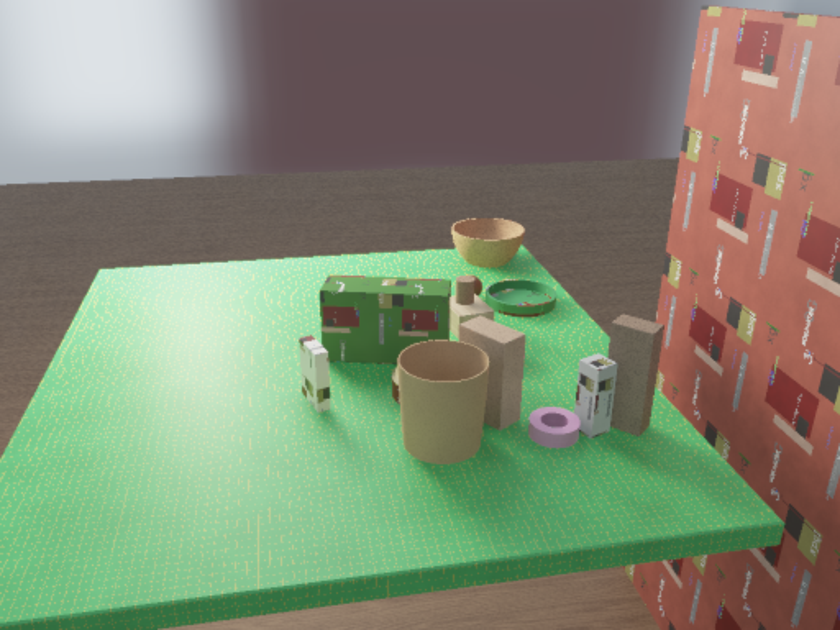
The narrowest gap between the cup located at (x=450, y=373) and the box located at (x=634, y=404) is 14.3 centimeters.
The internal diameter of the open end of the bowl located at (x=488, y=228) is 12.6 centimeters.
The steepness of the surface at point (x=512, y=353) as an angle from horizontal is 90 degrees.
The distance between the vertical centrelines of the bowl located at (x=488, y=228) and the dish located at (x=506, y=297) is 20.1 centimeters.
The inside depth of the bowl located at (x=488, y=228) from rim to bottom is 5.8 centimeters.
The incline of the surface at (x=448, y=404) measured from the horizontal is 88 degrees.
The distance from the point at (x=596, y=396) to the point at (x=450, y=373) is 16.6 centimeters.
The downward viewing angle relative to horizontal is 24 degrees.
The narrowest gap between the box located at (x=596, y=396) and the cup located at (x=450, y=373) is 10.8 centimeters.
